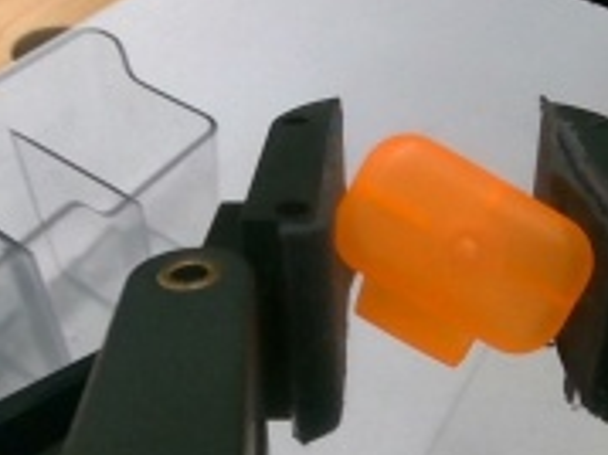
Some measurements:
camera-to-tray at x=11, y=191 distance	282 mm.
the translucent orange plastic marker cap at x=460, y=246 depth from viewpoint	85 mm.
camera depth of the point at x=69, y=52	275 mm.
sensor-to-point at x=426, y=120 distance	412 mm.
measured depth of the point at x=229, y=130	398 mm.
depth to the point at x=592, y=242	86 mm.
